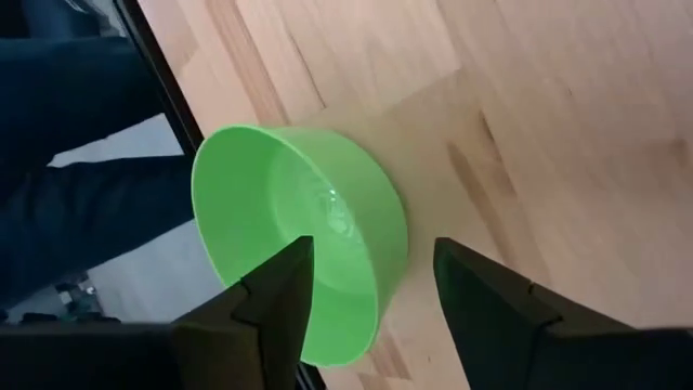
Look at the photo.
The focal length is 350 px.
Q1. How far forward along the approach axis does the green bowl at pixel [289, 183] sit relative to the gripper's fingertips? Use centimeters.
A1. 8.6cm.

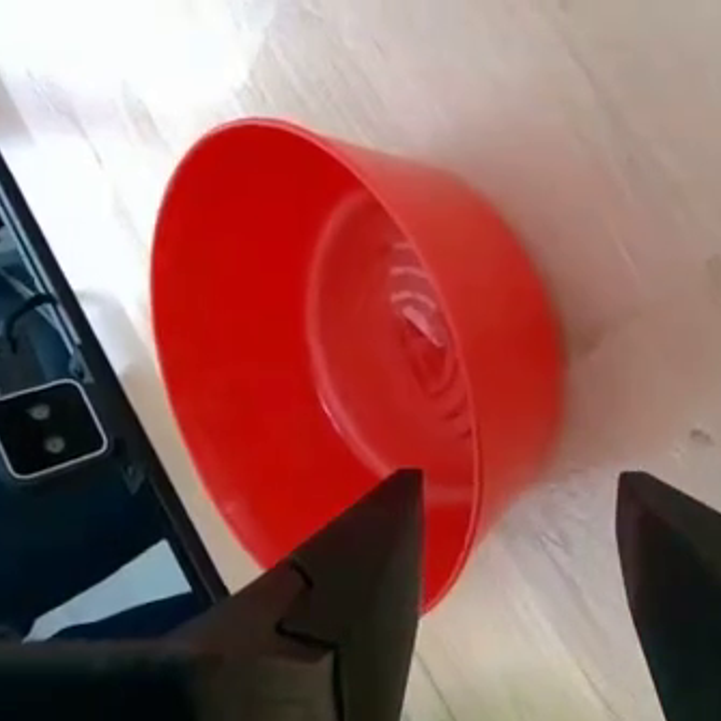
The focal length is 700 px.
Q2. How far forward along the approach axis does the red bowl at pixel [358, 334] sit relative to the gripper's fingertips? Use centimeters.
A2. 9.5cm.

